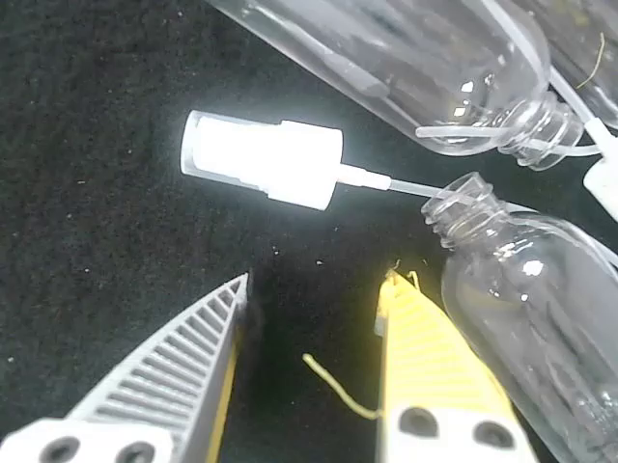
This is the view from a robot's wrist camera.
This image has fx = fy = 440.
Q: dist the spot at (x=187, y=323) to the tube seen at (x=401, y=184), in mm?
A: 87 mm
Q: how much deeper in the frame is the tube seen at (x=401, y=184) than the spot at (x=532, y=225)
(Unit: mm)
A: 26 mm
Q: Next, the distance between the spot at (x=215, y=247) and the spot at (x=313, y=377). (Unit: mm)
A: 55 mm
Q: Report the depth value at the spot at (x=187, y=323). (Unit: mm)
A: 100 mm
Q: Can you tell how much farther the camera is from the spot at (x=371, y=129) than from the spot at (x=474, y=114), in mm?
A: 24 mm
